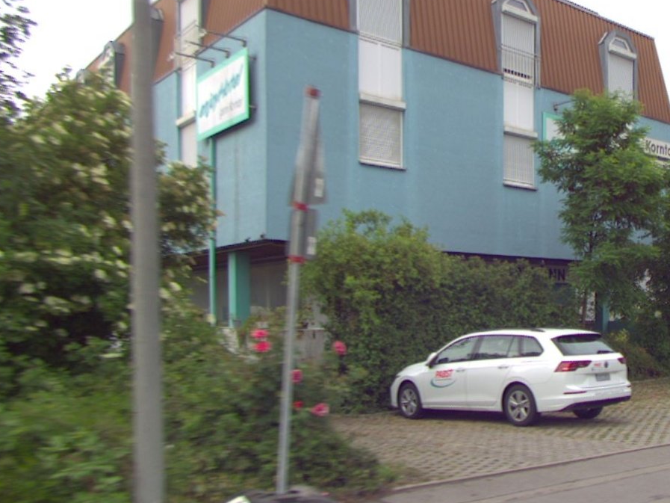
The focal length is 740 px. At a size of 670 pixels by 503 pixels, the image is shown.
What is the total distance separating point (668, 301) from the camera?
752 inches

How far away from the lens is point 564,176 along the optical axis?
17982mm

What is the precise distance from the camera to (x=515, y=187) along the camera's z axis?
2061 cm

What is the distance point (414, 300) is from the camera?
14449 mm

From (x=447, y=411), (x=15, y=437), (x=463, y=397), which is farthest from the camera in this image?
(x=447, y=411)

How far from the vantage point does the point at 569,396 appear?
9.97 meters

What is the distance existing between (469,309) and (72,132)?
8.19 metres

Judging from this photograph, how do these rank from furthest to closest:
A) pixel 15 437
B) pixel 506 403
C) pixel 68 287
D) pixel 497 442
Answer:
pixel 506 403
pixel 68 287
pixel 497 442
pixel 15 437

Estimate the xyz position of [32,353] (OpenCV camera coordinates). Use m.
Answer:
(-3.47, 1.19, 9.41)

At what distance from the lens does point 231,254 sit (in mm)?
19237

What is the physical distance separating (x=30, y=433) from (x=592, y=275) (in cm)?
1376

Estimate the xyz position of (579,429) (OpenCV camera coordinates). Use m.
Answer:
(3.35, 2.34, 9.66)

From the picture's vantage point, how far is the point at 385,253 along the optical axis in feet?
46.3

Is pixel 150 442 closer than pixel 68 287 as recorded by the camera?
Yes

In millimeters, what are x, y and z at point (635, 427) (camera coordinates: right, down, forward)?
(4170, 2341, 9666)

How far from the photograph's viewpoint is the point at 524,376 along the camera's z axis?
34.7 ft

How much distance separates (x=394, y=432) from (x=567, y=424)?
8.31 feet

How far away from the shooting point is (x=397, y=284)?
14403 millimetres

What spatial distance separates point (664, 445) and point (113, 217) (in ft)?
23.6

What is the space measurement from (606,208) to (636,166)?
143cm

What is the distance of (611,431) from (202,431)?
582 cm

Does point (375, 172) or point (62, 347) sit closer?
point (62, 347)

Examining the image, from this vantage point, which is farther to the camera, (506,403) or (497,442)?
(506,403)
